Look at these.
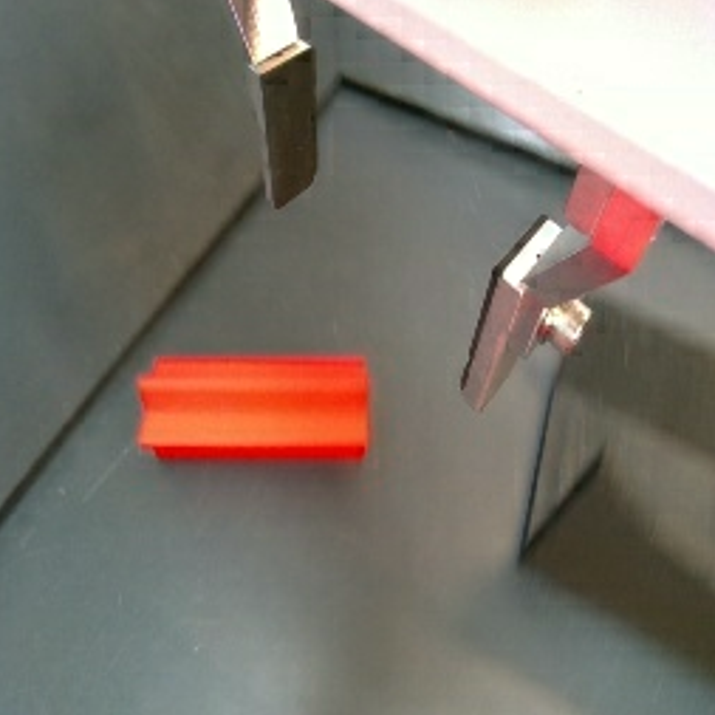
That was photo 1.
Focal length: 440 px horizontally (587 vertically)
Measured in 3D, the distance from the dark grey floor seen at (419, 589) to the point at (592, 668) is 72 mm.
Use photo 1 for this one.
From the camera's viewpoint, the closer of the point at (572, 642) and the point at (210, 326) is the point at (572, 642).
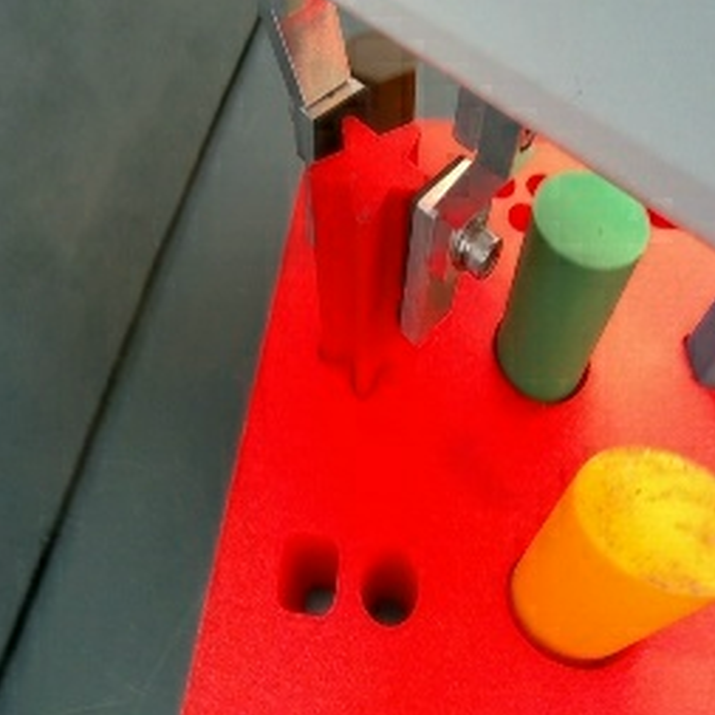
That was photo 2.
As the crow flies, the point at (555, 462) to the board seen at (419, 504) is 48 mm.
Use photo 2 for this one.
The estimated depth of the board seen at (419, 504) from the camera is 148 mm.
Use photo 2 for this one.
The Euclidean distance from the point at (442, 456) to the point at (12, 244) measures 218 mm.
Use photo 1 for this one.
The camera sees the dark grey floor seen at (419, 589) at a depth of 190 mm.
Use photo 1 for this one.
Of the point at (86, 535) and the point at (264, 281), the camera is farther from the point at (264, 281).
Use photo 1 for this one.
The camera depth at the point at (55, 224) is 209 mm.
